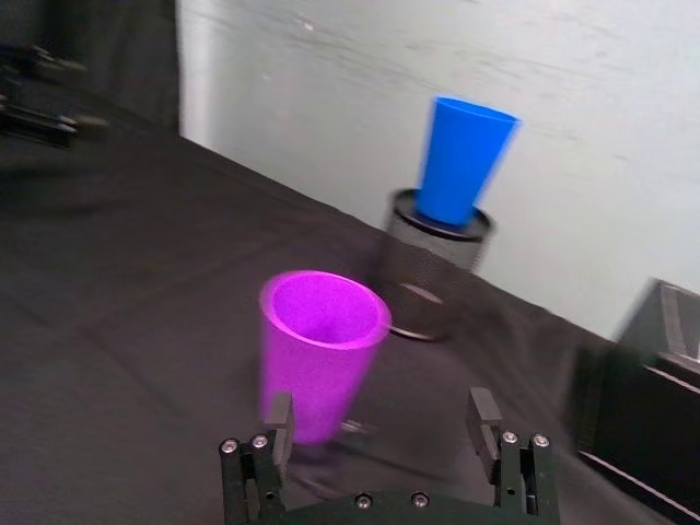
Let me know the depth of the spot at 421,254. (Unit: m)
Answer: Roughly 0.320 m from the viewpoint.
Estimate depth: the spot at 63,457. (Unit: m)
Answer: Close to 0.204 m.
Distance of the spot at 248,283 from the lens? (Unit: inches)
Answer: Maybe 14.5 in.
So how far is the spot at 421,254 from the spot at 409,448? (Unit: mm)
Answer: About 135 mm.
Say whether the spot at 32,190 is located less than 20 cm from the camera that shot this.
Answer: nope
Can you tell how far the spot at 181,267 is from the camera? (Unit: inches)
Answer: Around 14.4 in.
